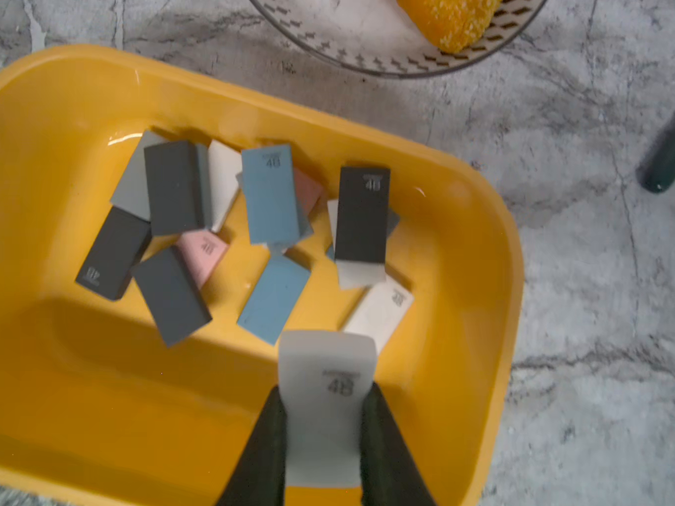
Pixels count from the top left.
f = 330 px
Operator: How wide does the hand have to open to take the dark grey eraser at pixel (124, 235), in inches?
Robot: Around 1.0 in across.
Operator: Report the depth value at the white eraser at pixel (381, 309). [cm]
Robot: Maybe 19.4 cm.
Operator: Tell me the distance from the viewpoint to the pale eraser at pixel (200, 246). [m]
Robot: Its depth is about 0.191 m.
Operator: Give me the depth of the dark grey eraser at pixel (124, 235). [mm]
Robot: 190 mm, roughly.
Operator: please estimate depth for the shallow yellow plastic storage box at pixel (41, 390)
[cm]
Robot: The camera is 16.2 cm from the shallow yellow plastic storage box at pixel (41, 390).
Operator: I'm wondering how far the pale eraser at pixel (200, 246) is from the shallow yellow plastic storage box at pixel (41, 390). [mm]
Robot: Straight line: 96 mm.
